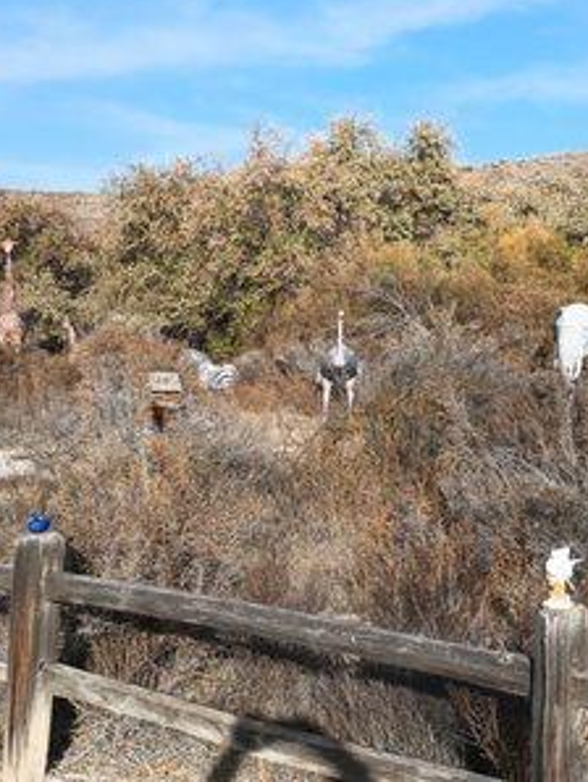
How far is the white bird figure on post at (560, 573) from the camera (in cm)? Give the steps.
Edge pixels: (565, 545), (555, 608)
Physical span ≈ 22.7 cm
Span in pixels = √((565 - 555)² + (608 - 545)²) = 64 px
Focal length ≈ 1310 px
Distance from the camera = focal length · physical span / span in pixels = 1310 · 22.7 / 64 = 464.6 cm
